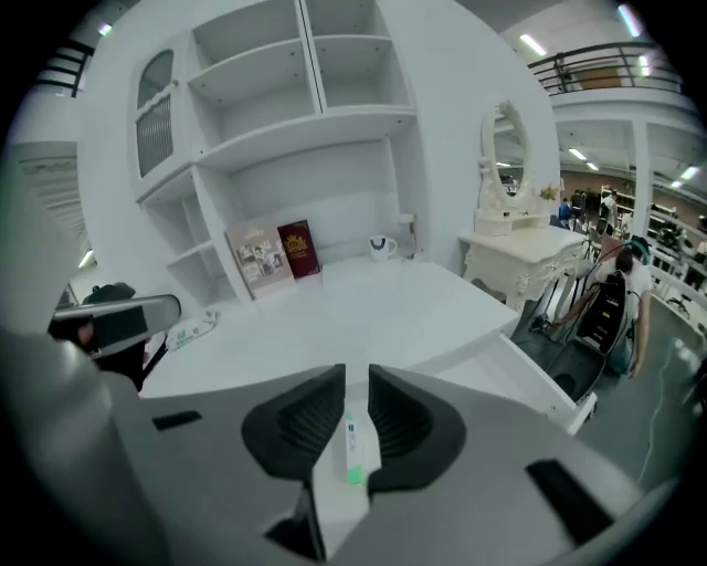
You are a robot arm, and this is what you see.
Question: Straight-line distance, the surface at (449, 316) to the surface at (439, 199)? Tell me briefly.
Answer: My estimate is 70.1cm.

Question: Determine whether the surface at (454, 359) is located at a distance greater than 90cm from the camera. Reply YES or NO.
Answer: NO

Question: what depth is the surface at (449, 316) at
Tell me briefly.
Answer: 33.9cm.

Question: For this photo, is the surface at (466, 160) or the surface at (250, 164) closer to the camera? Tell me briefly.
Answer: The surface at (250, 164), by the look of it.

Question: Calculate the distance from the surface at (262, 191) to the surface at (454, 359). Tell me briefly.
Answer: The distance is about 91.0cm.

Question: Please report the distance between the lens and the surface at (439, 199). Tell me briefly.
Answer: 76.5cm.

Question: So how far away from us is the surface at (262, 191) in this picture? Tell me briefly.
Answer: The camera is 60.7cm from the surface at (262, 191).

